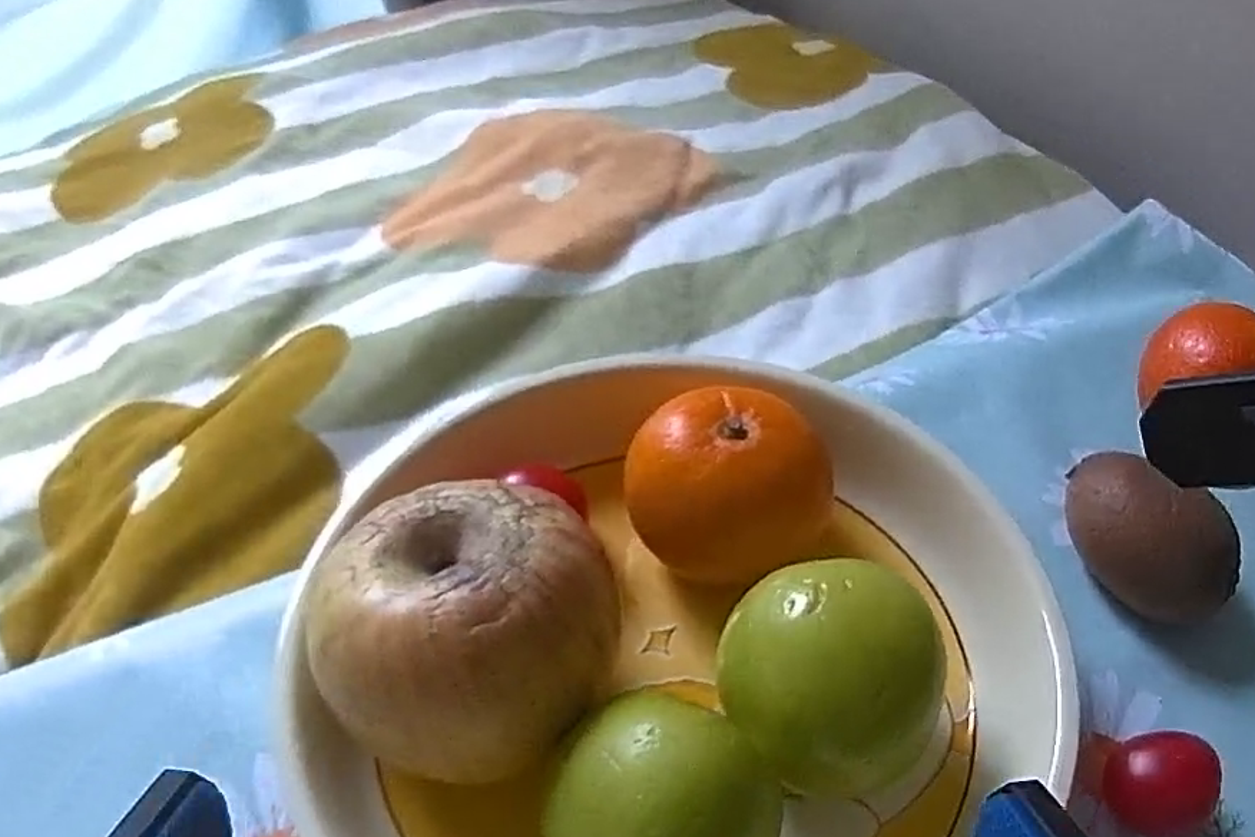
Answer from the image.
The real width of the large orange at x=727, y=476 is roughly 6 centimetres.
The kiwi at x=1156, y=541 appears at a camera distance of 23 centimetres.
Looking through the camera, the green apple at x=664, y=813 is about 16 centimetres away.
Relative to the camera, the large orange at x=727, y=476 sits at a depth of 22 centimetres.
